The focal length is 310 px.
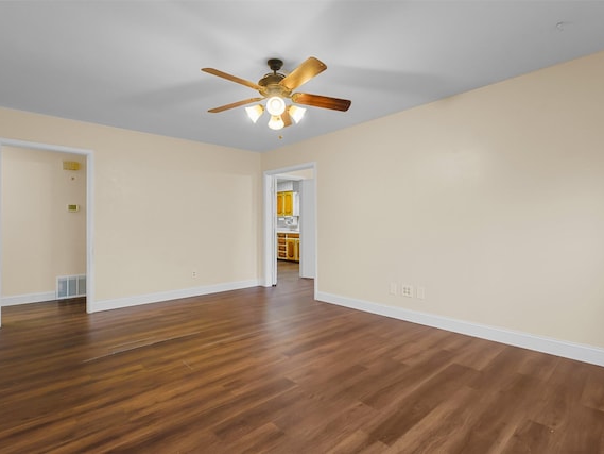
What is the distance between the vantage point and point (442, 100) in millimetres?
3421

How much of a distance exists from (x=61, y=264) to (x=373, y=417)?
5.24 m

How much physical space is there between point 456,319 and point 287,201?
6.64 m

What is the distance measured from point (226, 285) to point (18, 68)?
12.5 feet

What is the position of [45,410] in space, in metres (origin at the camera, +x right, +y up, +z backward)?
(-1.58, -1.13, -1.92)

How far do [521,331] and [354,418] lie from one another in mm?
2026

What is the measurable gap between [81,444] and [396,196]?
356 cm

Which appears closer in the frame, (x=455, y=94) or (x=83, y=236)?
(x=455, y=94)

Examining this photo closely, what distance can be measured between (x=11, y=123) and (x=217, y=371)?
372 cm

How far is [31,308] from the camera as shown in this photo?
4.30m

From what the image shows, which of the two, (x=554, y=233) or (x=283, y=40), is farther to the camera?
(x=554, y=233)

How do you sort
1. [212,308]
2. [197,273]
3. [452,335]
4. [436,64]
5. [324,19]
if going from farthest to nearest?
[197,273] > [212,308] > [452,335] > [436,64] > [324,19]

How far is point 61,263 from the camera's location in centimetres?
491

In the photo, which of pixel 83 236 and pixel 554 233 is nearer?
pixel 554 233

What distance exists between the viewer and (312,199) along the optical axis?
662 cm

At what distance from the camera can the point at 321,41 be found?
7.43ft

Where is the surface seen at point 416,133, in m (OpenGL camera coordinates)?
(1.34, 1.09, -3.65)

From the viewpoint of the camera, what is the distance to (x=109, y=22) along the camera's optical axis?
6.78 ft

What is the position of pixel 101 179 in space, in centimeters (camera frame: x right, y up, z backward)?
(-270, 64, -420)

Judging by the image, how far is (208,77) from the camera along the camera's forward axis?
9.20 ft

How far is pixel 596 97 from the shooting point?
252 centimetres

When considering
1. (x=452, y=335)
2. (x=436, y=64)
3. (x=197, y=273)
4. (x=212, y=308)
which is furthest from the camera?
(x=197, y=273)

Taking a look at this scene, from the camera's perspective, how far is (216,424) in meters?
1.80
